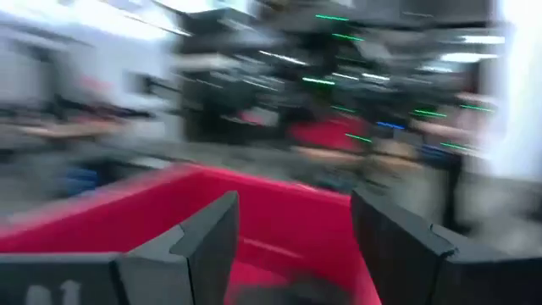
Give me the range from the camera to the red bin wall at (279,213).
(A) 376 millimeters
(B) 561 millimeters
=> (B) 561 millimeters
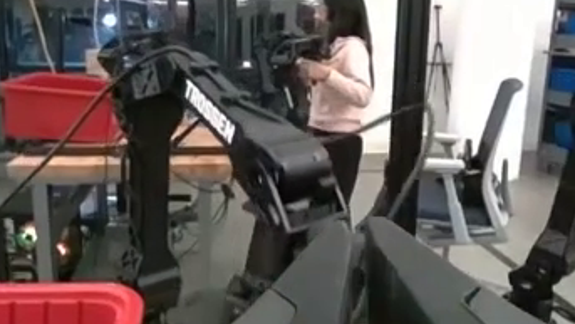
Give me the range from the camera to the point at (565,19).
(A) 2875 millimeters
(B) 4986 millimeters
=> (B) 4986 millimeters
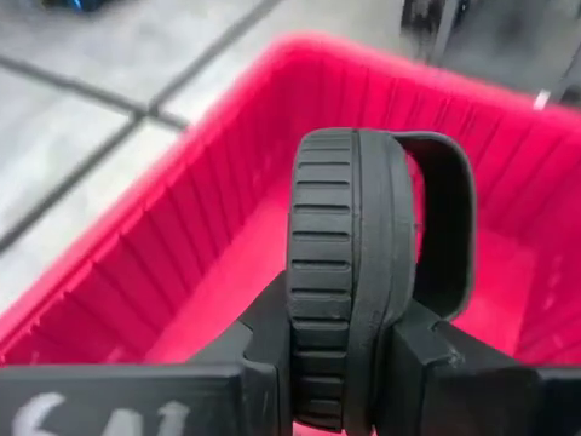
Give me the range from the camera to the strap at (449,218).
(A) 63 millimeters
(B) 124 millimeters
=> (B) 124 millimeters
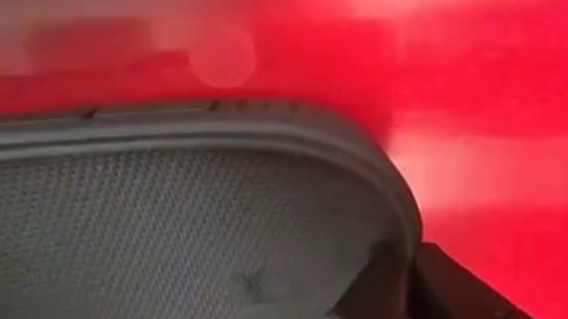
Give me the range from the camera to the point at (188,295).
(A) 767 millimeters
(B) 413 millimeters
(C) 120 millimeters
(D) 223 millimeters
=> (C) 120 millimeters
